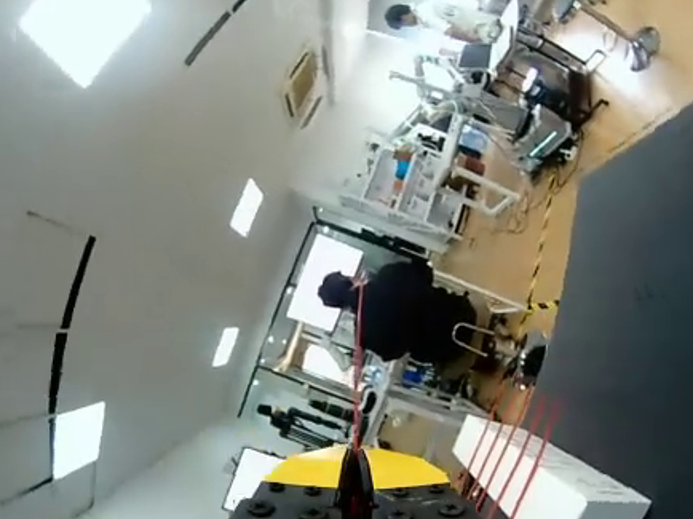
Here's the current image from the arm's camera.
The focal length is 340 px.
<question>Does the point at [312, 337] appear closer to the camera than the point at [529, 261] in this picture?</question>
<answer>nope</answer>
<question>Which is farther from the spot the photo was taken from, the point at [285, 240] or the point at [154, 371]?</question>
<answer>the point at [285, 240]</answer>
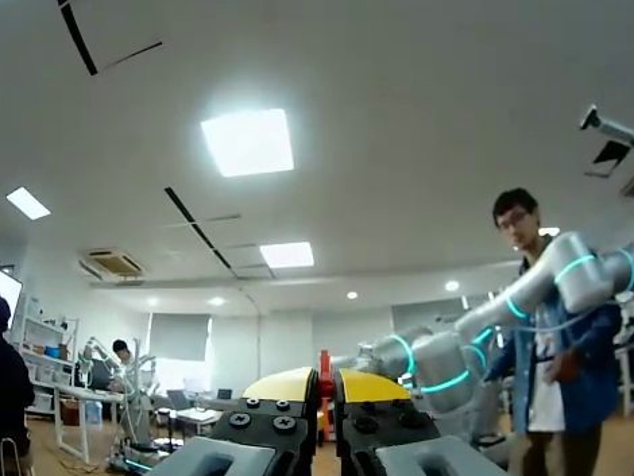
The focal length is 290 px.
<question>Does the point at [390, 157] appear closer to the camera than the point at [364, 111] in this picture?</question>
<answer>nope</answer>
<question>Which is farther from the spot the photo was taken from, the point at [285, 270] or the point at [296, 189]?</question>
<answer>the point at [285, 270]</answer>
